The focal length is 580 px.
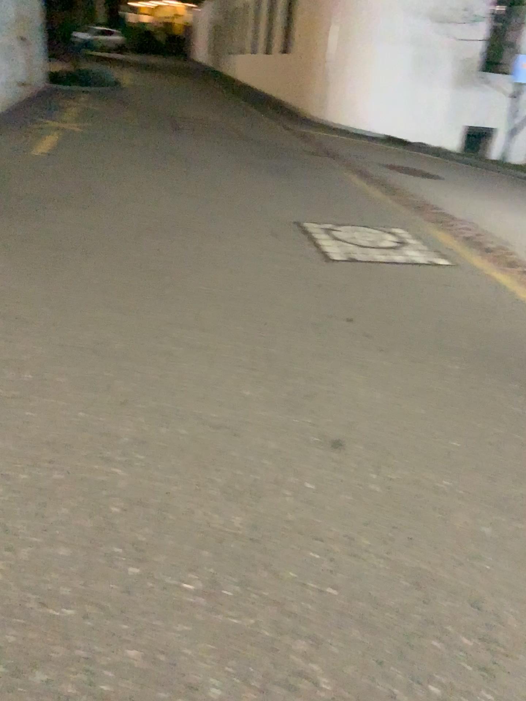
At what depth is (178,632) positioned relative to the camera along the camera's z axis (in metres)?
1.52

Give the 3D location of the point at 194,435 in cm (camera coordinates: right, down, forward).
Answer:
(-27, 37, 230)

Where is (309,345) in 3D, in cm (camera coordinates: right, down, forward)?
(26, 1, 317)

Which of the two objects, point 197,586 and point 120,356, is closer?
point 197,586

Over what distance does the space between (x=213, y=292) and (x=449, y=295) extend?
1729 millimetres

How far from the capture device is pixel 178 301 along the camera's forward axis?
3453 millimetres

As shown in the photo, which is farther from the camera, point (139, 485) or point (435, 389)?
point (435, 389)

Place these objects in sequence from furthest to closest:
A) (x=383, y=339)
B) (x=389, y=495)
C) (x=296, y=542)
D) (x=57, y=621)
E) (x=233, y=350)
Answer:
(x=383, y=339) → (x=233, y=350) → (x=389, y=495) → (x=296, y=542) → (x=57, y=621)

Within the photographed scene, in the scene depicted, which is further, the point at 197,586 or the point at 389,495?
the point at 389,495

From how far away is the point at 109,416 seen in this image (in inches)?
91.7

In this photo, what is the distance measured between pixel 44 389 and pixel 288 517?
3.86ft

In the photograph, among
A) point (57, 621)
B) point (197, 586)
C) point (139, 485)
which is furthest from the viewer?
point (139, 485)

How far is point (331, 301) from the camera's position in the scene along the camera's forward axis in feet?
12.4

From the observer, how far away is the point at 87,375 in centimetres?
257

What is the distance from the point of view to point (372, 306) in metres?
3.79

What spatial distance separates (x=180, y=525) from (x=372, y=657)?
2.24ft

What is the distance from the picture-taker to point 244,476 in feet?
6.95

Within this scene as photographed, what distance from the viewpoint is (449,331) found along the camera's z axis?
360cm

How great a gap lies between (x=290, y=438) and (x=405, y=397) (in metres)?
0.73

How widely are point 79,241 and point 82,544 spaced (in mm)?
2841

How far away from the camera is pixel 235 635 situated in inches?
60.6

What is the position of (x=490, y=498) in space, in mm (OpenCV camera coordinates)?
(861, 587, 2195)

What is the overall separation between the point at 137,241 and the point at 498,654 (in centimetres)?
352
